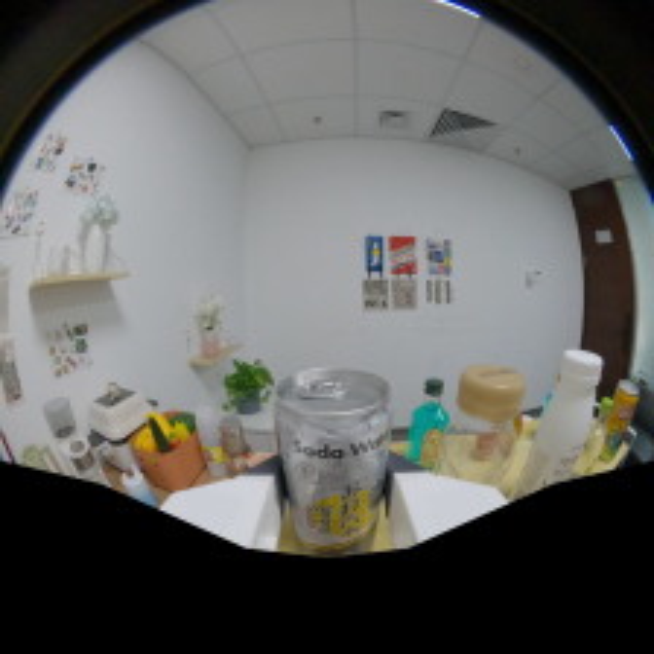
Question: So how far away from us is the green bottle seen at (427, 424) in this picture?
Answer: 214 mm.

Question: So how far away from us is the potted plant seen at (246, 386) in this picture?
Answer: 1281 mm.

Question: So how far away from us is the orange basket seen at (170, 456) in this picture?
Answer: 473 mm.

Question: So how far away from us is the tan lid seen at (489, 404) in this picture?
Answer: 99 mm.

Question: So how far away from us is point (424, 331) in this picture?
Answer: 1885 mm.

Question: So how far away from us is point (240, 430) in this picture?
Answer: 586 mm.

